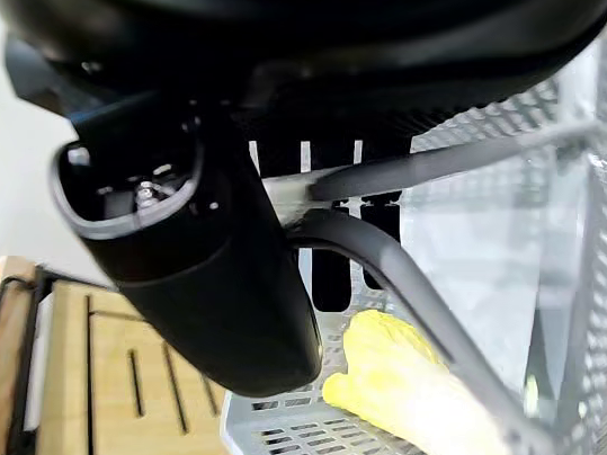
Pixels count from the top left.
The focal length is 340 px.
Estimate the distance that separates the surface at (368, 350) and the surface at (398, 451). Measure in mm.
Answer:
That's roughly 88 mm.
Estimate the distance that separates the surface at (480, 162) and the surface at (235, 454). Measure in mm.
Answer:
That's roughly 291 mm.
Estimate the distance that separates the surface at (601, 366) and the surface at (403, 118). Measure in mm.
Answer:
That's roughly 169 mm.
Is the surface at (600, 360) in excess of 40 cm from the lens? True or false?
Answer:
false
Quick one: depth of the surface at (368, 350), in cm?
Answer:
33.0 cm.
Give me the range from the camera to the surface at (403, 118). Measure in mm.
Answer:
The camera is 70 mm from the surface at (403, 118).
